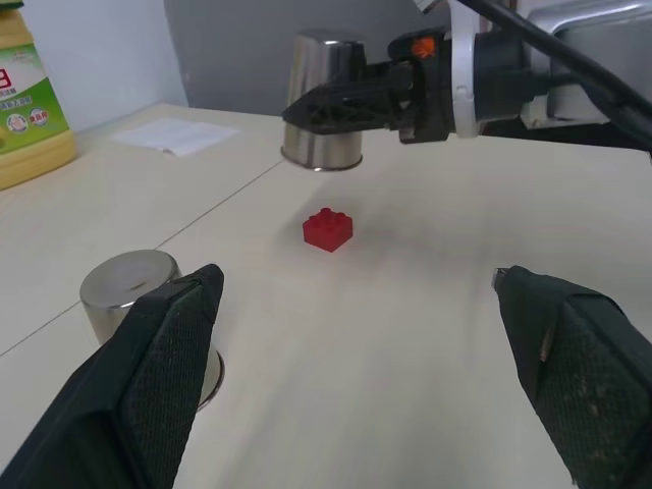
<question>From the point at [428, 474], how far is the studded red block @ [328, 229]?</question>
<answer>~20.0cm</answer>
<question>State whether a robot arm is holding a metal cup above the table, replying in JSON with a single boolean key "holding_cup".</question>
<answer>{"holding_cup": true}</answer>
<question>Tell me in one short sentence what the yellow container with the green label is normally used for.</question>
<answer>It is normally used for storing and dispensing a product such as a liquid.</answer>
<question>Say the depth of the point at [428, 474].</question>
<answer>~18.2cm</answer>
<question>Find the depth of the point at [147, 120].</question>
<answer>~70.7cm</answer>
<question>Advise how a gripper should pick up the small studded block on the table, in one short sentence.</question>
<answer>Grip it gently by two opposite sides, keeping the jaws level with the tabletop.</answer>
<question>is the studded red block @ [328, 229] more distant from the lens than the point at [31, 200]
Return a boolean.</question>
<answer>false</answer>
